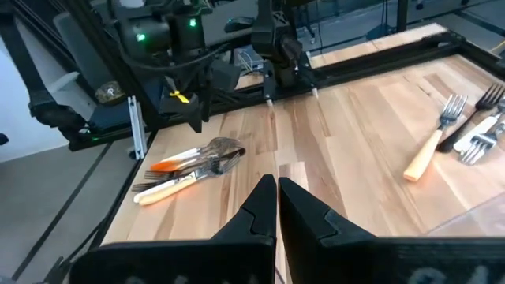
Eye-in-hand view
sideways offset of the fork located at column 484, row 141 from fingertips: right: 30 centimetres
the fork located at column 484, row 141 forward separation from fingertips along the gripper's axis: 23 centimetres
